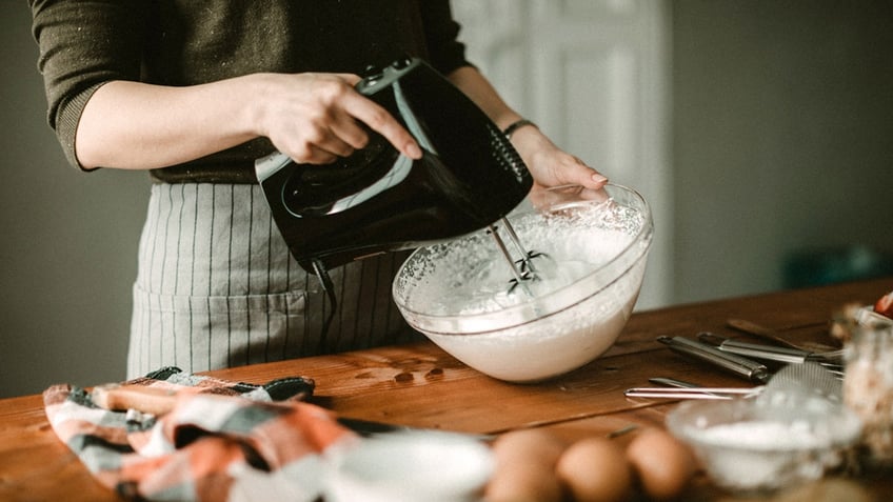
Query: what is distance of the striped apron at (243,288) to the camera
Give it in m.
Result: 1.096 m
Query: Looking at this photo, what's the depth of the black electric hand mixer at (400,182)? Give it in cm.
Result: 86.9 cm
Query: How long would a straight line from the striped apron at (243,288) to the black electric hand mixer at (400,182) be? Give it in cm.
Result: 28.8 cm
